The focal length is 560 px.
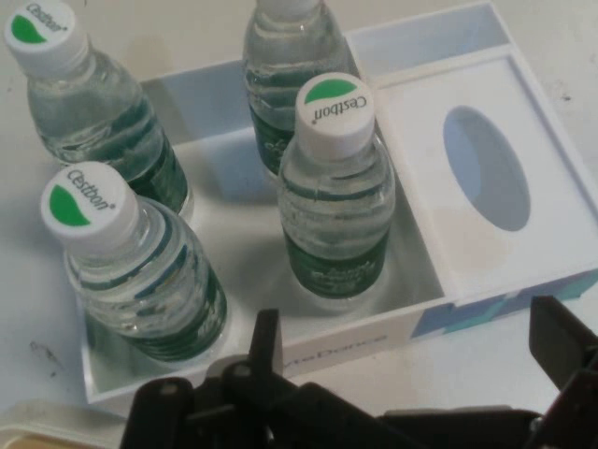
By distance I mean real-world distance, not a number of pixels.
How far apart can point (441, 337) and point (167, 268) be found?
20.6cm

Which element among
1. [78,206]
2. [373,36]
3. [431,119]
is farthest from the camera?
[373,36]

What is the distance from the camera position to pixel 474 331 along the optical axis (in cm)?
37.6

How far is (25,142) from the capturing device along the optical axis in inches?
17.78

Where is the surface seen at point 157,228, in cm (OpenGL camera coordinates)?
(-6.0, -0.2, -24.0)

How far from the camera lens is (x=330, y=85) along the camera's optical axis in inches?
8.97

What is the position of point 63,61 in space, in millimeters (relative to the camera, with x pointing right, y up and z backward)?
(-104, 71, -251)

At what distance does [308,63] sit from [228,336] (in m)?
0.179

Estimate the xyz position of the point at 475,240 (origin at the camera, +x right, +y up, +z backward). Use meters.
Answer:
(0.099, -0.010, -0.322)

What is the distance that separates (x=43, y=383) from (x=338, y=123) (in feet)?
0.904

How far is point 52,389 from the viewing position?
0.369m

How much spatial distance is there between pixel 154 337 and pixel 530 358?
23.9 centimetres

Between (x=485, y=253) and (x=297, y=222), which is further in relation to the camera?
(x=485, y=253)

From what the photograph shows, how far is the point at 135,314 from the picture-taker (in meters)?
0.256

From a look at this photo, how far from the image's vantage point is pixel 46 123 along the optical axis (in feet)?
0.926

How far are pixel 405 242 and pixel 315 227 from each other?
0.109 m

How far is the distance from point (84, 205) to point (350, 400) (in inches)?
8.80

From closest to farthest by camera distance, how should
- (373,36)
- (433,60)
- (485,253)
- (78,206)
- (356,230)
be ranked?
(78,206), (356,230), (485,253), (373,36), (433,60)

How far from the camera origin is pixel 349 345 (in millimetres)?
333

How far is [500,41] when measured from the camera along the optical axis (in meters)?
0.389

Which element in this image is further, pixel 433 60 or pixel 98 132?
pixel 433 60

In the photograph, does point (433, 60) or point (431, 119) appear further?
point (433, 60)

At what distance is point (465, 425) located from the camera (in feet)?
0.351
